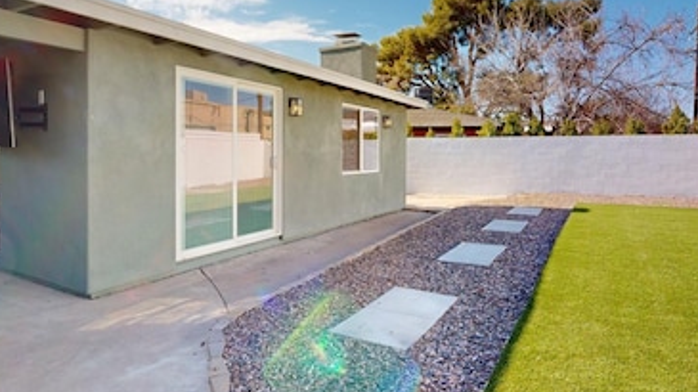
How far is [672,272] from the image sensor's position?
18.0 ft

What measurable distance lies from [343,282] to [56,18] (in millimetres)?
3655

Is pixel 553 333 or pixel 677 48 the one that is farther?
pixel 677 48

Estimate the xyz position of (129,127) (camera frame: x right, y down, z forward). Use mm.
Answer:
(-2200, -691, 4795)

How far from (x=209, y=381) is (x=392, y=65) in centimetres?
2423

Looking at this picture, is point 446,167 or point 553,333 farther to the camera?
point 446,167

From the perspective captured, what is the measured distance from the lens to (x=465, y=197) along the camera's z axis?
1487cm

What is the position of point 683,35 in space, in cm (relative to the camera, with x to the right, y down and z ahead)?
(1375, -664, 2024)

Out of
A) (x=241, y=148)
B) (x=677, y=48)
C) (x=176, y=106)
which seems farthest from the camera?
(x=677, y=48)

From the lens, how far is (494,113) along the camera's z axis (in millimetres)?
22564

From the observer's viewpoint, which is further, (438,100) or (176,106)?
(438,100)

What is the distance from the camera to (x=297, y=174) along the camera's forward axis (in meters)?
7.58

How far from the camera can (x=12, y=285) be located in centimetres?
485

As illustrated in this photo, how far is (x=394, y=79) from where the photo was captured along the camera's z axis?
2569cm

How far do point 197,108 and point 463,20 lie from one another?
805 inches

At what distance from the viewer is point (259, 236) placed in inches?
270

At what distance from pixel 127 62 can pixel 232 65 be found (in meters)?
1.52

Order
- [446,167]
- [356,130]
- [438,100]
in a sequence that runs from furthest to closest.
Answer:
[438,100]
[446,167]
[356,130]

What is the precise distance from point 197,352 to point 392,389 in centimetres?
144

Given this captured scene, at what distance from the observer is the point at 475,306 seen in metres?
4.26

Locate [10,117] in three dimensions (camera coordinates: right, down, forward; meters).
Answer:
(-3.32, -0.77, 4.67)

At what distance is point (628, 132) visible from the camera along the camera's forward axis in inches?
611

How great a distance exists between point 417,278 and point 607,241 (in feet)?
12.0
